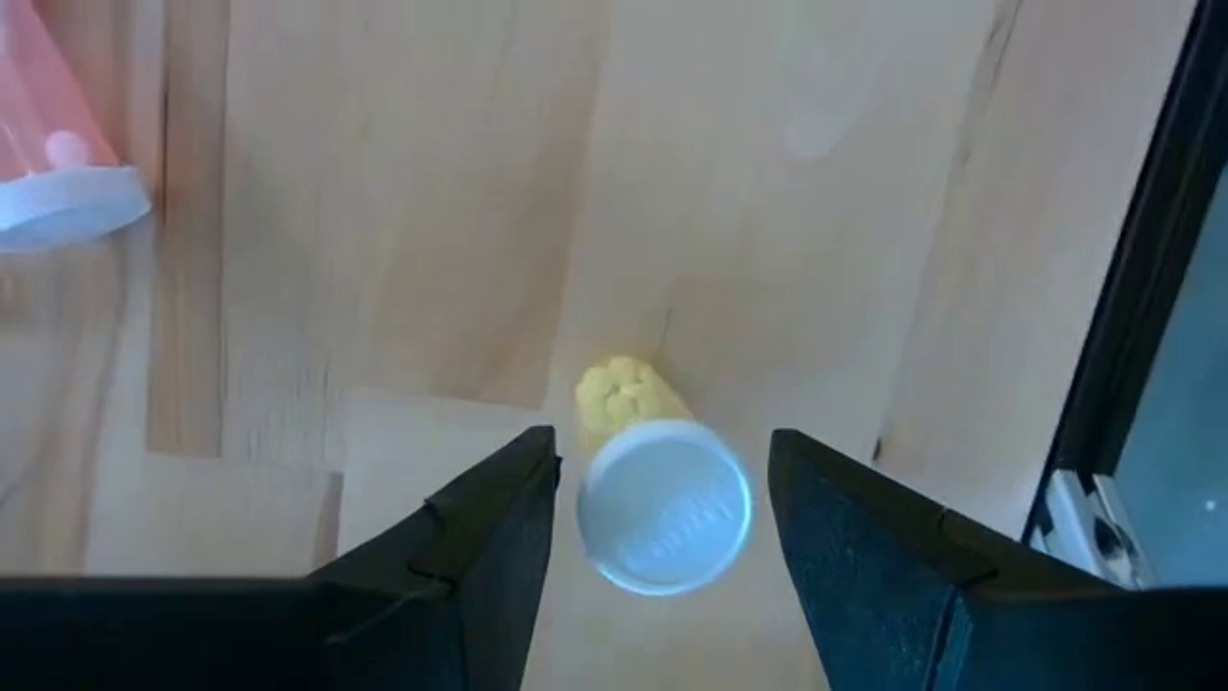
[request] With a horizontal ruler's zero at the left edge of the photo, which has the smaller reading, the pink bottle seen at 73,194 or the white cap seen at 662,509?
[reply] the pink bottle
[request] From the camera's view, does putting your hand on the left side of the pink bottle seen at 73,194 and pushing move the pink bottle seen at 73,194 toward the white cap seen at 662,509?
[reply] yes
